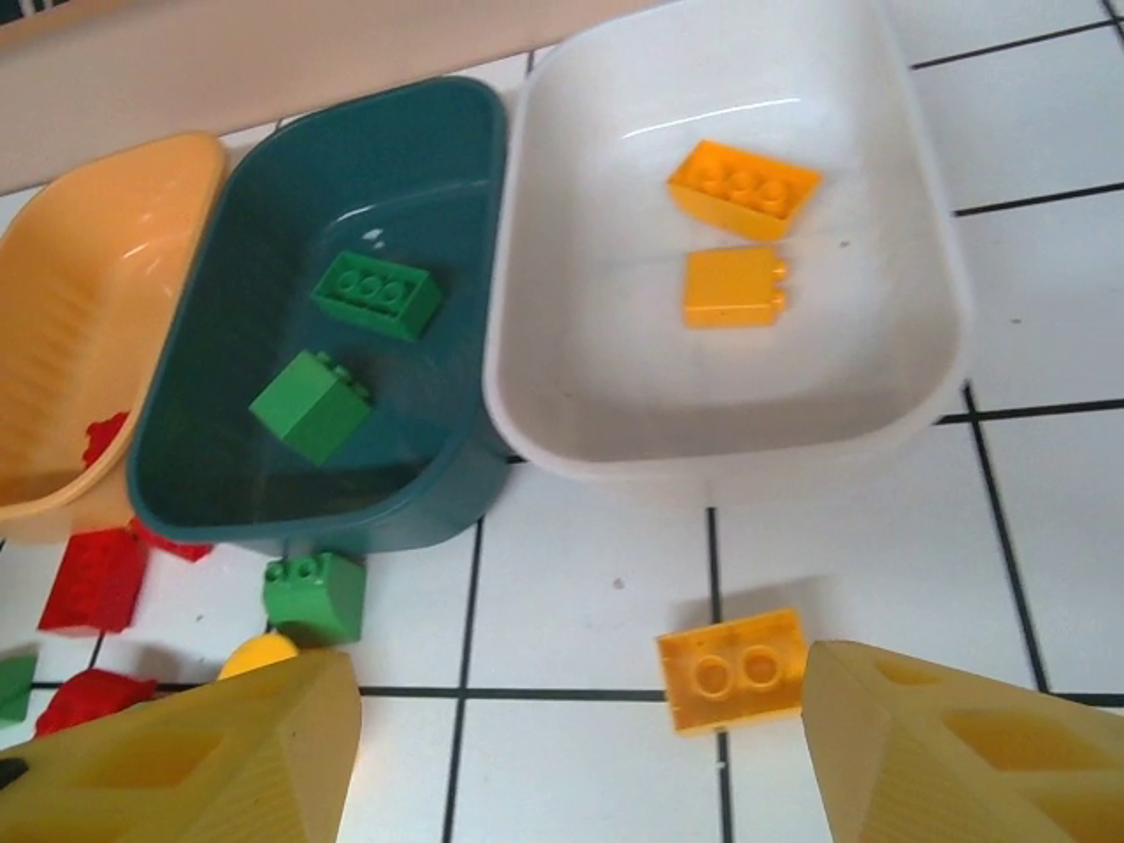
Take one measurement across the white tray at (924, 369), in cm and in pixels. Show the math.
Physical span ~ 16.4 cm
Edges: (497, 251), (958, 251)
Apparent span = 958 - 497 = 461 px
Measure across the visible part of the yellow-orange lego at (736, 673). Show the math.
Physical span ~ 3.1 cm
Edges: (726, 622), (747, 722)
Apparent span = sqrt((747 - 726)**2 + (722 - 622)**2) = 102 px
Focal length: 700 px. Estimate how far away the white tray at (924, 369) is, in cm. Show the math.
Depth = focal length * physical span / apparent span = 700 * 16.4 / 461 = 24.9 cm
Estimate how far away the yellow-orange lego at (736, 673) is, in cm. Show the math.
Depth = focal length * physical span / apparent span = 700 * 3.1 / 102 = 21.3 cm
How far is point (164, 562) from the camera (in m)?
0.35
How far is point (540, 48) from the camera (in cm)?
45.2
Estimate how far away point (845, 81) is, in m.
0.33
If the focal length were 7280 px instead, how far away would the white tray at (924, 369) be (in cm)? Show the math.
Depth = focal length * physical span / apparent span = 7280 * 16.4 / 461 = 259.0 cm
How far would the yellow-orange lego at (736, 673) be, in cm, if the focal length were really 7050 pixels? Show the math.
Depth = focal length * physical span / apparent span = 7050 * 3.1 / 102 = 214.3 cm
